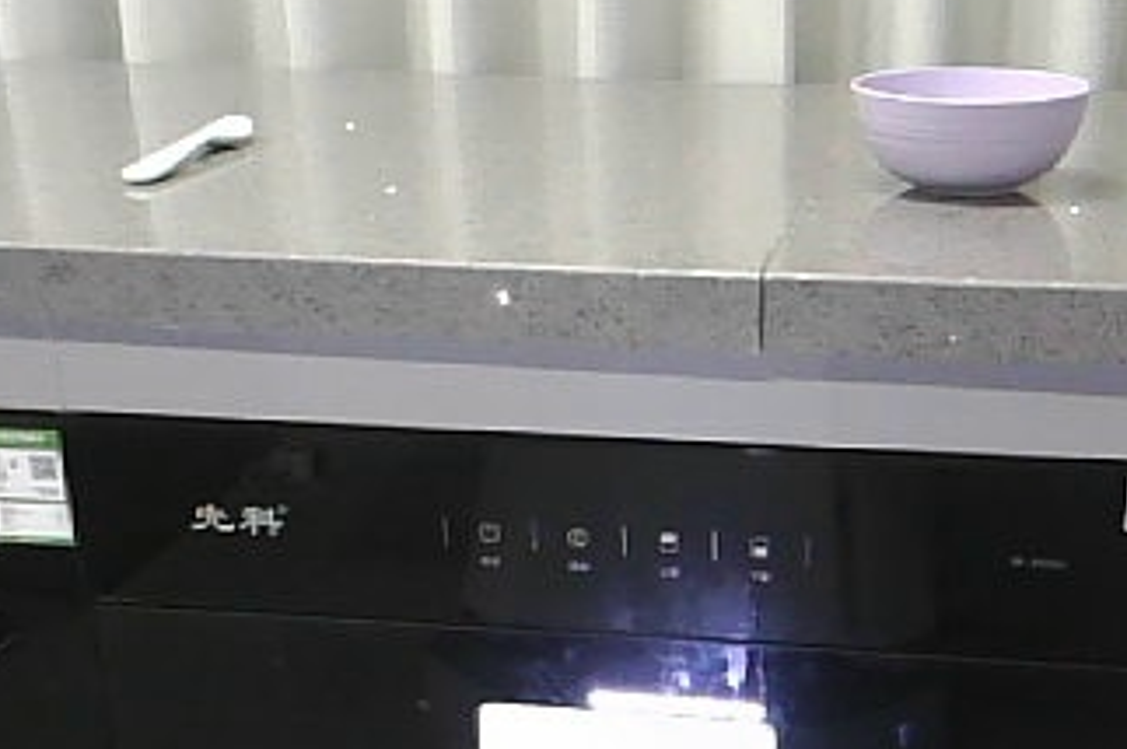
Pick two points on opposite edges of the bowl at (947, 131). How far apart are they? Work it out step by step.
Physical size ~ 11.3 cm
Edges: (866, 131), (1076, 131)
Size in pixels = 1076 - 866 = 210 px
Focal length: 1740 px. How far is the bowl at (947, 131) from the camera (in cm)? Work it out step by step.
Depth = focal length * physical size / size in pixels = 1740 * 11.3 / 210 = 93.6 cm
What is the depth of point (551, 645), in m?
0.924
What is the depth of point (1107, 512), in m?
0.851
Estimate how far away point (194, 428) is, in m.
0.902
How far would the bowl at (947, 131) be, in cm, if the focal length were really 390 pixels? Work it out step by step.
Depth = focal length * physical size / size in pixels = 390 * 11.3 / 210 = 21.0 cm
